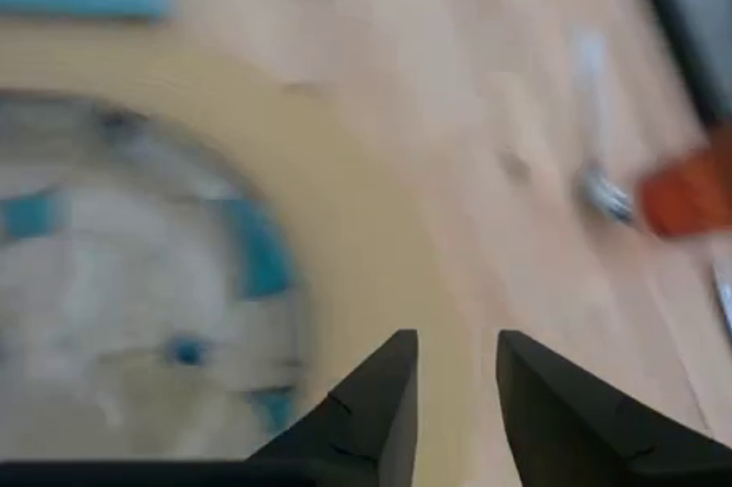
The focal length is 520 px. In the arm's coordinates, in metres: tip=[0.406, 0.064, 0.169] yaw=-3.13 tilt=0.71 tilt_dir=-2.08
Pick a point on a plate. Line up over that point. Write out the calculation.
Plate: pixel (69, 273)
Going straight down, the gripper lands at: (294, 373)
Gap right in the image: about -0.103 m
Gap up in the image: about 0.041 m
Image right, in the arm's axes = (cos(yaw), sin(yaw)) = (cos(-3.13), sin(-3.13)) = (-1.000, -0.012)
Image up, in the arm's axes = (-sin(yaw), cos(yaw)) = (0.012, -1.000)
Move = gap right * image right + gap up * image up = -0.103 * (-1.000, -0.012) + 0.041 * (0.012, -1.000) = (0.103, -0.040) m
Target = tip + move = (0.406, 0.064) + (0.103, -0.040) = (0.509, 0.024) m
Distance to move = sqrt(0.103^2 + (-0.040)^2) = 0.110 m
Lined up already (within 0.02 m)? 0.110 >= 0.02, so no
